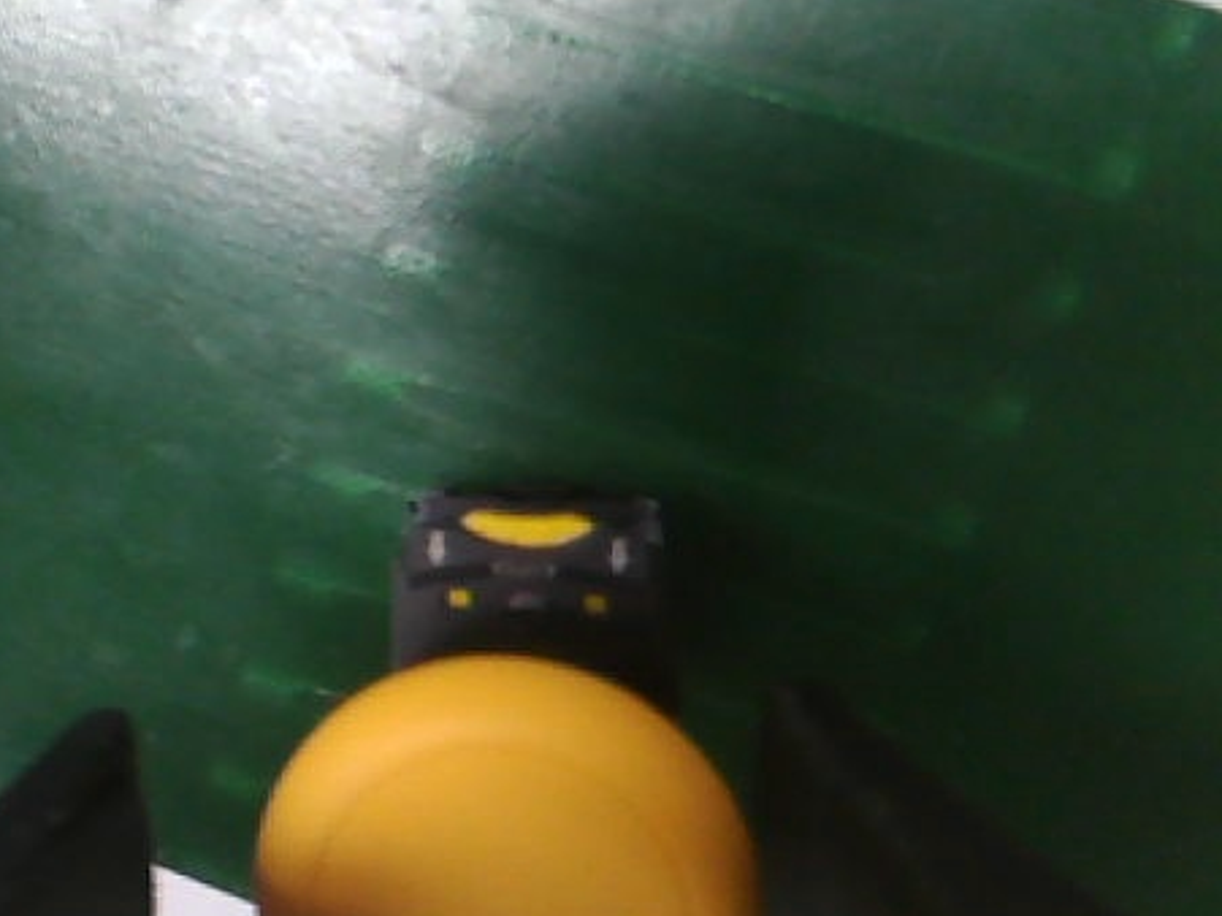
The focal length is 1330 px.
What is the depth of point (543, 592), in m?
0.135
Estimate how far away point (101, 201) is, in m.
0.167
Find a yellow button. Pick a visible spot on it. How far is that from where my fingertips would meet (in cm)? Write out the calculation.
Where the fingertips would meet: at (470, 803), depth ≈ 11.7 cm
Yellow button: at (508, 873), depth ≈ 10.2 cm
Forward = object depth − fingertip depth = 10.2 − 11.7 = -1.5 cm
Right of the fingertips ≈ 0.2 cm
Down from the fingertips ≈ 0.1 cm
Distance = √(forward² + right² + down²) = √((-1.5)² + 0.2² + 0.1²) = 1.5 cm
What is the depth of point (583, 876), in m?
0.102
